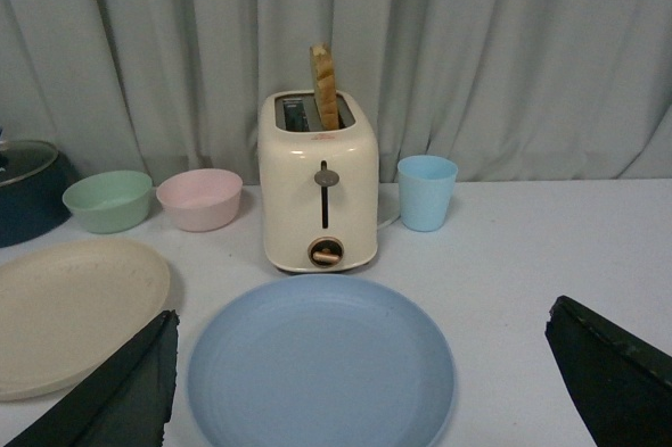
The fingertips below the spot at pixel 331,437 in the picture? No.
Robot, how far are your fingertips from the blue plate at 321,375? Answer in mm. About 316mm.
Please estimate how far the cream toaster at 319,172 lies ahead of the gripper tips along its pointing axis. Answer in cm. About 32.6cm.
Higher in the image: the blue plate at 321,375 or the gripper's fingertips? The gripper's fingertips.
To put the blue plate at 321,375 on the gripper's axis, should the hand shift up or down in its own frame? Down.
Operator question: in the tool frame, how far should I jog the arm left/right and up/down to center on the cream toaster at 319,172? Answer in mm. 2mm right; 119mm down.
